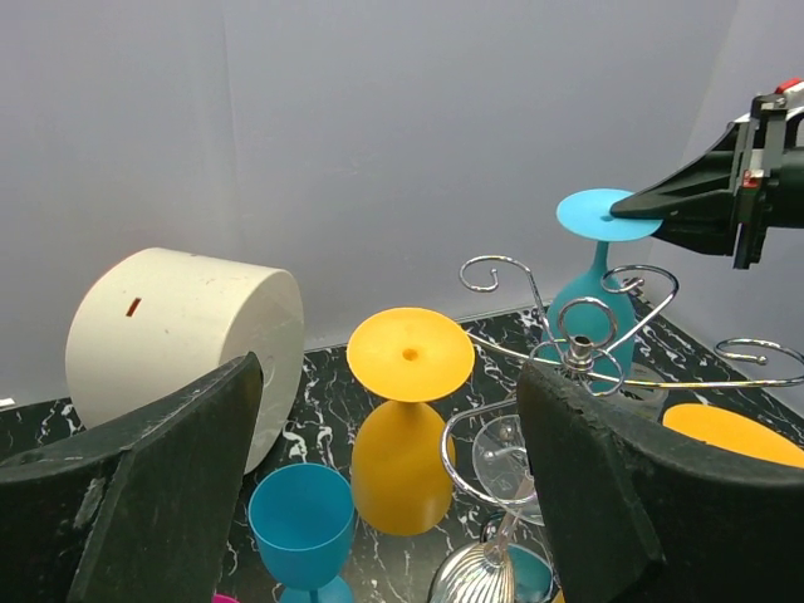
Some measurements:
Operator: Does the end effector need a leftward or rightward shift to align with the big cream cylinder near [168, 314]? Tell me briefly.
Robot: Left, as far as I can tell.
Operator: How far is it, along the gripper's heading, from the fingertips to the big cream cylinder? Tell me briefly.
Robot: The big cream cylinder: 0.220 meters.
